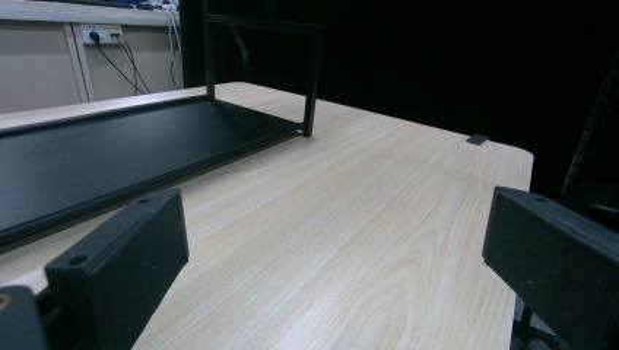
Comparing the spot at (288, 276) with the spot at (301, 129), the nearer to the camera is the spot at (288, 276).
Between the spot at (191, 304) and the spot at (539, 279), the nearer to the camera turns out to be the spot at (539, 279).
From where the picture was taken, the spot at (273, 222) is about 0.25 m away.
